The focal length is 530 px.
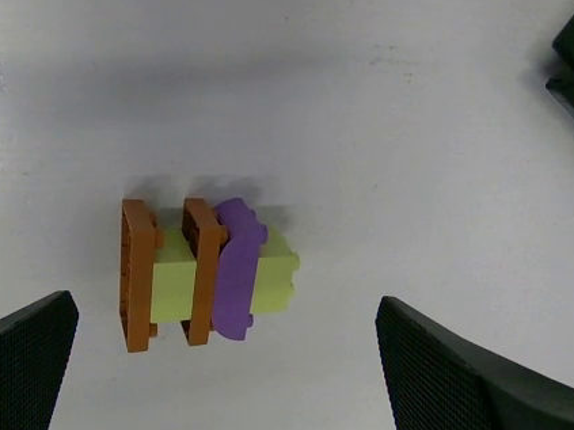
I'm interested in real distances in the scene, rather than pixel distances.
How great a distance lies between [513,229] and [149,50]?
0.829 feet

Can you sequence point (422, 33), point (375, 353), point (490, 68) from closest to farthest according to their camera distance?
1. point (422, 33)
2. point (490, 68)
3. point (375, 353)

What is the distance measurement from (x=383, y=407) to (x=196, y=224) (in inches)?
8.99

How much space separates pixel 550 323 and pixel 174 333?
0.293 m

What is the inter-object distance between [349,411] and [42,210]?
25.2 cm

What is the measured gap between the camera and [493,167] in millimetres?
318

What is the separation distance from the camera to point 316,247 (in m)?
0.294

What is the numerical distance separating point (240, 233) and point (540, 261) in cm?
24.1

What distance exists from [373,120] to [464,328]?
0.184 meters

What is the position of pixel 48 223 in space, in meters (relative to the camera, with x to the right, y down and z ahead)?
(-0.106, 0.004, 0.228)

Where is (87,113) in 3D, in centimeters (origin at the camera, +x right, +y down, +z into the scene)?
(-8.2, -4.2, 21.4)

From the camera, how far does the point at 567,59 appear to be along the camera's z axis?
28.8 centimetres

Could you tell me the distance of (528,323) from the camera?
1.324 feet

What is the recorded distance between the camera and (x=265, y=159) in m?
0.257

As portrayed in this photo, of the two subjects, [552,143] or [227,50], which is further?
[552,143]

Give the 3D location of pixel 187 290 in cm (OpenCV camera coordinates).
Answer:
(-4.4, 3.4, 23.4)

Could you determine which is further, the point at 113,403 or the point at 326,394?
the point at 326,394

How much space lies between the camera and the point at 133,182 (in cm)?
23.5

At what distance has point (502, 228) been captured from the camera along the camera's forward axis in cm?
34.5

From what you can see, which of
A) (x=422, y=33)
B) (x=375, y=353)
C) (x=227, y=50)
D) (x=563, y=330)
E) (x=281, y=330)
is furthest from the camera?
(x=563, y=330)

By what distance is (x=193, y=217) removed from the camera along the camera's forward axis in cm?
23.4

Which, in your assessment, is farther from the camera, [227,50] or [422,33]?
[422,33]

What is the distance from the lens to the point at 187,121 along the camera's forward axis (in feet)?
0.766
